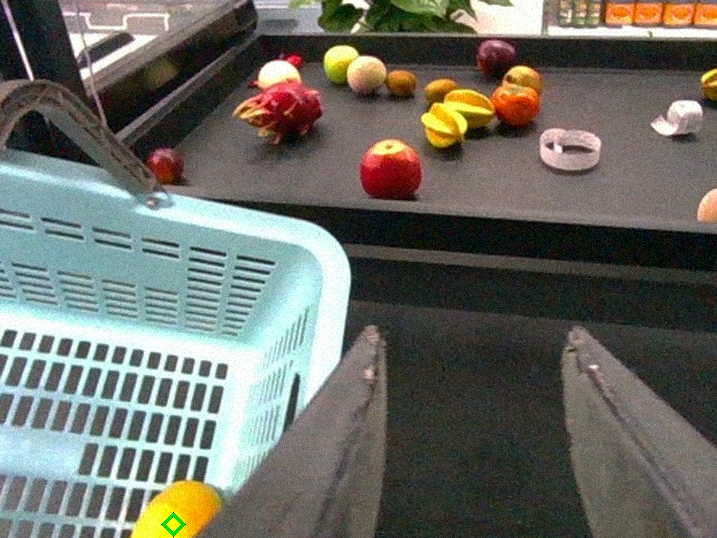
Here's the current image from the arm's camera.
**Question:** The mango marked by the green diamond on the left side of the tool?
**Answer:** Yes

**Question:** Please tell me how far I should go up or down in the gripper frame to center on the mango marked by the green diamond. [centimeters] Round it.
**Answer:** Down by 33 centimetres

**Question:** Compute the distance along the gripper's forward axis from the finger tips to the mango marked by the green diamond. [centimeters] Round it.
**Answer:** Approx. 18 centimetres

